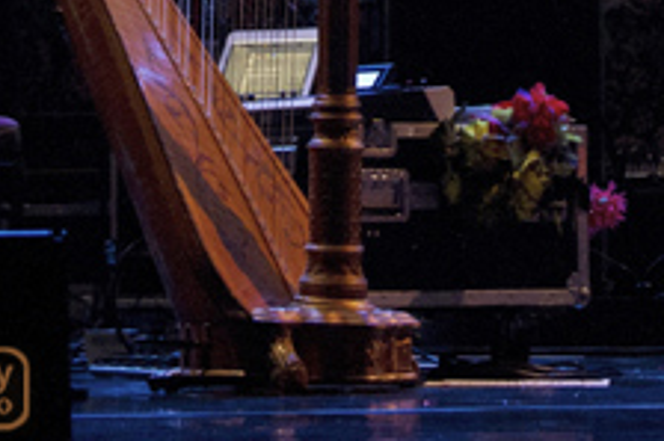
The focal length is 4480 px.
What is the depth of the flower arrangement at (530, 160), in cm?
857.8
